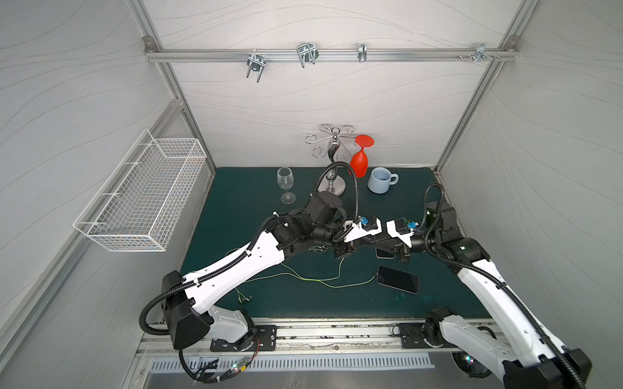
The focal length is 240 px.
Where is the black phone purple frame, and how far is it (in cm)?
(388, 276), 87.5 cm
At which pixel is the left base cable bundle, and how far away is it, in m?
(221, 377), 0.668 m
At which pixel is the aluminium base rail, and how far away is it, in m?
(296, 338), 0.764 m
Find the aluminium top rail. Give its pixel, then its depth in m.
(154, 55), 0.789 m
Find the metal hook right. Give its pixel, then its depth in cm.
(480, 51), 78.0 cm
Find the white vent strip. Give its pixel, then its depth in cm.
(156, 362), 71.3 cm
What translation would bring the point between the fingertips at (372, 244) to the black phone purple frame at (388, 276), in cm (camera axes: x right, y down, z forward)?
11.3, 16.9, 23.0
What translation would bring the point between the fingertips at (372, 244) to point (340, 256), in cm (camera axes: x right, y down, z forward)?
-9.0, 1.7, -5.9
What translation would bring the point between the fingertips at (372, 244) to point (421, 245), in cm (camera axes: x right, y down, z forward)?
11.6, -0.5, -3.9
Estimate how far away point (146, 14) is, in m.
0.74
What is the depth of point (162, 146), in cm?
79.0
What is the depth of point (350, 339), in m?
0.76
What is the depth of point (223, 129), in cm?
107.7
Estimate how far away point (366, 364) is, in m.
0.71
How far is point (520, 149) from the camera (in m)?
0.78
